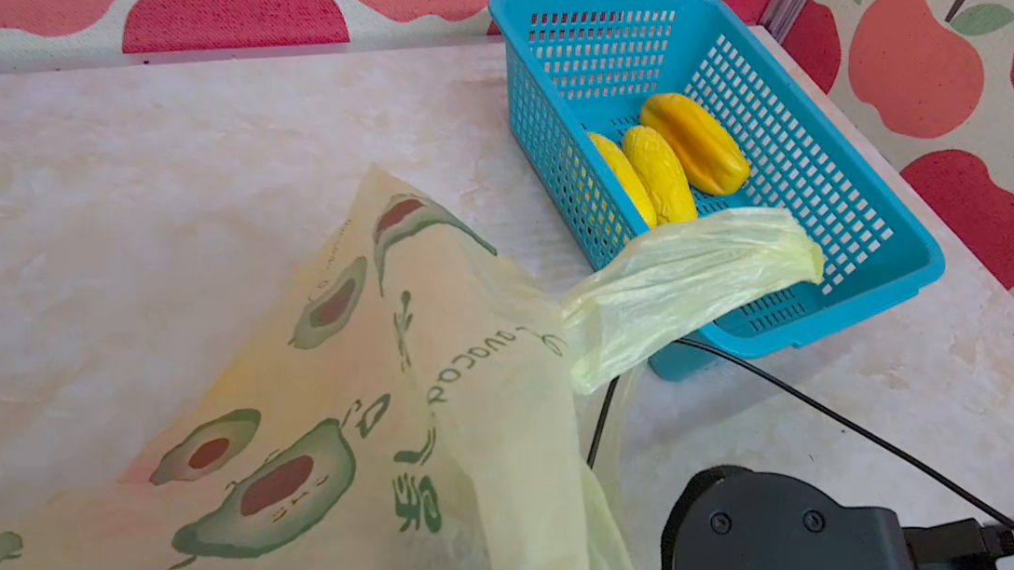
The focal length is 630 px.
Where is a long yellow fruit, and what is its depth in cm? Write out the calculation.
Position in the image: (717, 166)
Edges: (658, 94), (736, 190)
Span in pixels = sqrt((736 - 658)**2 + (190 - 94)**2) = 124 px
Physical span ~ 11.3 cm
Depth = focal length * physical span / span in pixels = 630 * 11.3 / 124 = 57.4 cm
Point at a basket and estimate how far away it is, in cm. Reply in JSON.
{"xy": [605, 46], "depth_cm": 58.8}
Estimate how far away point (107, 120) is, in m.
0.45
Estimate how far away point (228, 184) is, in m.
0.45
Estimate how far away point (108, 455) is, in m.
0.33
